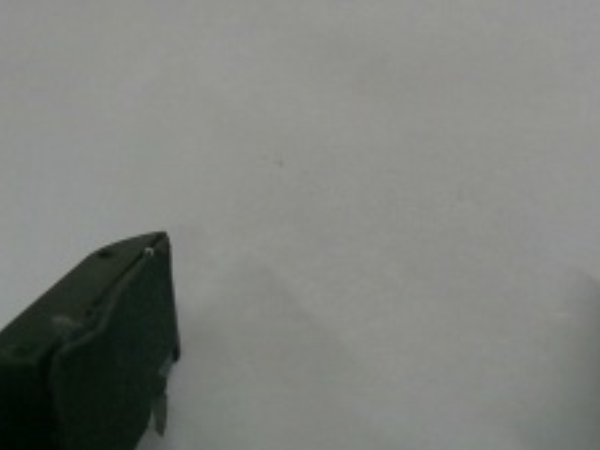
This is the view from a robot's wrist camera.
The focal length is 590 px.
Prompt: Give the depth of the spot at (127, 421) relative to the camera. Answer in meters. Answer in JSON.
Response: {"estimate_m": 0.079}

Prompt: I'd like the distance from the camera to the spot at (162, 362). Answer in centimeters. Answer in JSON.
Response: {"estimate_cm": 9.6}

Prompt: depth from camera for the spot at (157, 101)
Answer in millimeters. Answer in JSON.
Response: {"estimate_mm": 141}

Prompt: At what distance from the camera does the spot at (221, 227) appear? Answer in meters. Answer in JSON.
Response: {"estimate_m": 0.125}

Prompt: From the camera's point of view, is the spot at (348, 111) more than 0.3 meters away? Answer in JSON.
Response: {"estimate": false}

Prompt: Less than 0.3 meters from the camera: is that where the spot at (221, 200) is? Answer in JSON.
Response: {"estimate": true}

